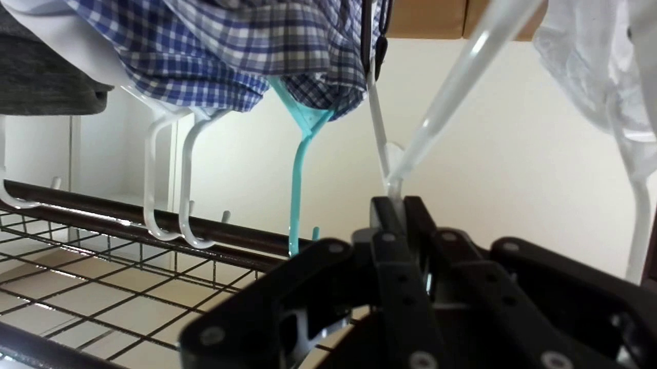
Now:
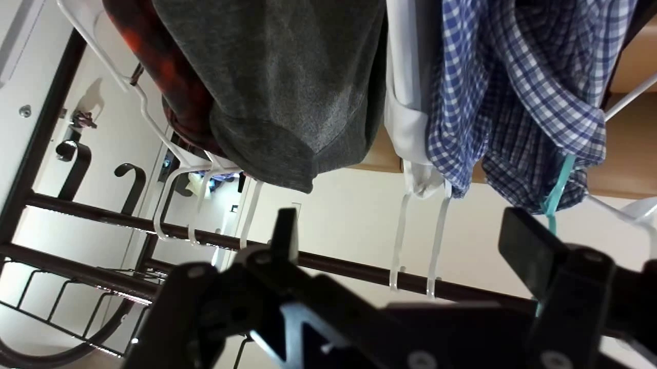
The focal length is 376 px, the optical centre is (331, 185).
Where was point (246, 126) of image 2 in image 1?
out of view
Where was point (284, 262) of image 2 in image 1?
on the gripper
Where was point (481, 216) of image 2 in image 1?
[422, 74]
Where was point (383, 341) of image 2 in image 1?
on the gripper
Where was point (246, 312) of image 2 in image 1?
on the gripper
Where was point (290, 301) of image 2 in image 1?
on the gripper
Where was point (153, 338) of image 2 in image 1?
on the gripper
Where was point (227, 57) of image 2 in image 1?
out of view
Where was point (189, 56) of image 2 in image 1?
out of view
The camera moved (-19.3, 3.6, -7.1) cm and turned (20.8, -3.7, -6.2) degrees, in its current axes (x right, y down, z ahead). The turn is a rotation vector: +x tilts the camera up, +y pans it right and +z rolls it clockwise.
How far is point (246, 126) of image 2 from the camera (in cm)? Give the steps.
In image 1: out of view, so can't triangulate
Estimated depth ≈ 41.8 cm
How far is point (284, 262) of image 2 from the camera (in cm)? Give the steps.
In image 1: it moves with the camera, so can't triangulate
Estimated depth ≈ 11.9 cm
